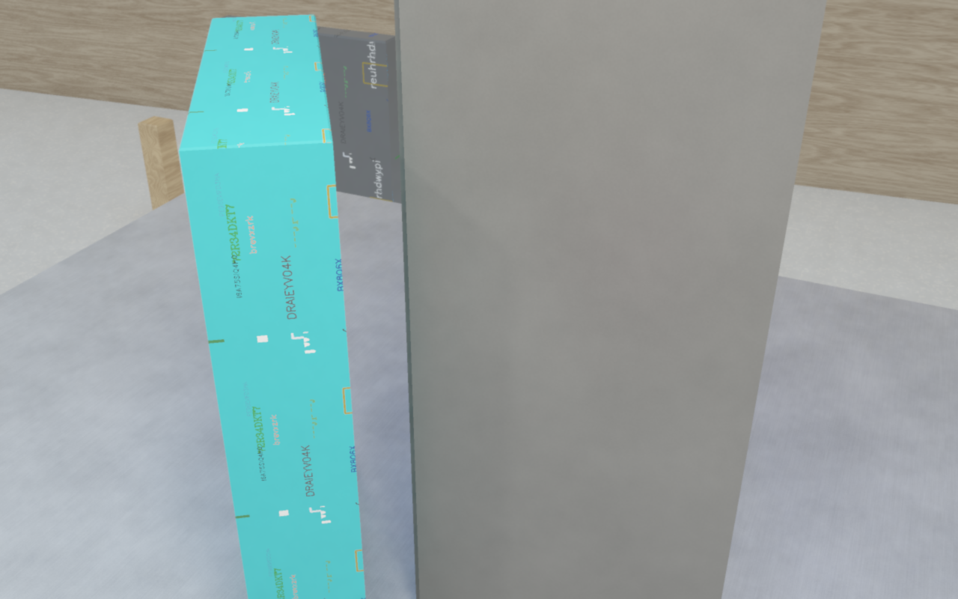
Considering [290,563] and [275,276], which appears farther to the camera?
[290,563]

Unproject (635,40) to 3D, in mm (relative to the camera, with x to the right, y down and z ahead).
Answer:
(58, -96, 359)

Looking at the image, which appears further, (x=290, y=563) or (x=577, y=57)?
(x=290, y=563)

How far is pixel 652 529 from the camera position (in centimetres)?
46.8

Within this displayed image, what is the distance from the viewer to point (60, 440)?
2.219 feet

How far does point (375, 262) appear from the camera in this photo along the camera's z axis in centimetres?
91.5

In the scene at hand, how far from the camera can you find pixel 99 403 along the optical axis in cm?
71.5

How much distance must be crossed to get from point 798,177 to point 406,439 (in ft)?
9.56

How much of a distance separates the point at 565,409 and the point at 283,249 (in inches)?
6.04

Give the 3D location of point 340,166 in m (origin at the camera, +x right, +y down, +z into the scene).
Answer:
(-0.318, -0.306, 2.242)

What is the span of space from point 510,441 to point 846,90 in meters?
3.01

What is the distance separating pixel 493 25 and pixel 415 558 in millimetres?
288

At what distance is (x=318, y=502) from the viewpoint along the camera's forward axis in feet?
1.42

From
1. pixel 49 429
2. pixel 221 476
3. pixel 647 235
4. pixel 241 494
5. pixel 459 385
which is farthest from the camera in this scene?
pixel 49 429

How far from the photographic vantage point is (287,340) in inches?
15.37

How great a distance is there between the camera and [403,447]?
0.67 meters

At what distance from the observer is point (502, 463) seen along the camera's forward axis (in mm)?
469
